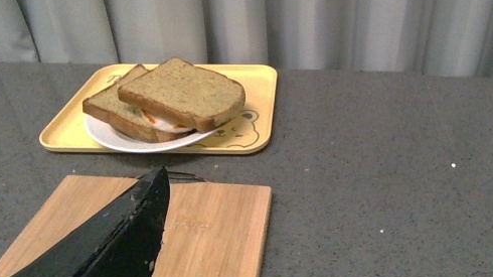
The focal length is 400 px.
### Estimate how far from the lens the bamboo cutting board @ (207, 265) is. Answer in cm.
Approximately 36.3 cm.

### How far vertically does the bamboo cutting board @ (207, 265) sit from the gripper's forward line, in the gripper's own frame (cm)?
25.3 cm down.

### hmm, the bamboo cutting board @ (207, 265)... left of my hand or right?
Left.

